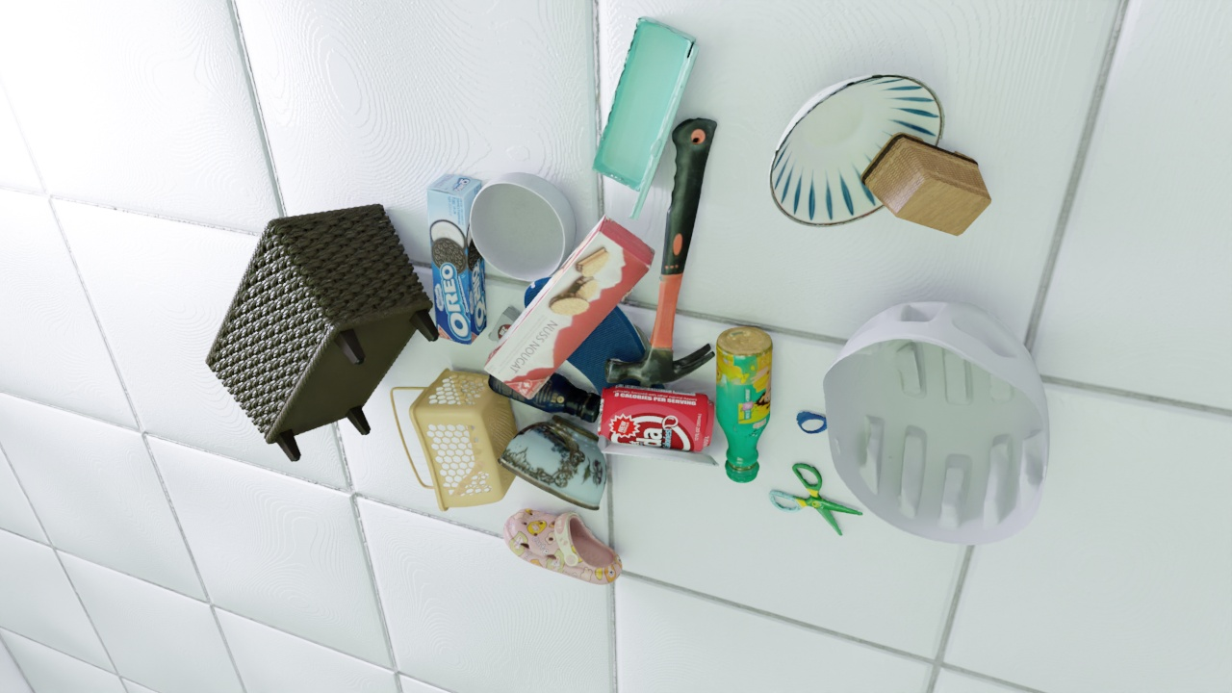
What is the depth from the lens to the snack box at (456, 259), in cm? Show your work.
Edge pixels: (453, 174), (460, 343)
True size across the line of sight ≈ 22.4 cm
Apparent size = √((460 − 453)² + (343 − 174)²) = 169 px
Focal length ≈ 880 px
Depth = focal length × true size ÷ apparent size = 880 × 22.4 ÷ 169 = 116.6 cm
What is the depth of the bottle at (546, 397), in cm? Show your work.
Edge pixels: (489, 377), (600, 405)
True size across the line of sight ≈ 16.0 cm
Apparent size = √((600 − 489)² + (405 − 377)²) = 114 px
Depth = focal length × true size ÷ apparent size = 880 × 16.0 ÷ 114 = 123.5 cm
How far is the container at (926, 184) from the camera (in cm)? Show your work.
Edge pixels: (870, 164), (987, 208)
True size across the line of sight ≈ 12.1 cm
Apparent size = √((987 − 870)² + (208 − 164)²) = 125 px
Depth = focal length × true size ÷ apparent size = 880 × 12.1 ÷ 125 = 85.2 cm
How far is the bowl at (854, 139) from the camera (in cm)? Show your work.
Edge pixels: (913, 78), (786, 217)
True size across the line of sight ≈ 18.4 cm
Apparent size = √((913 − 786)² + (217 − 78)²) = 188 px
Depth = focal length × true size ÷ apparent size = 880 × 18.4 ÷ 188 = 86.1 cm
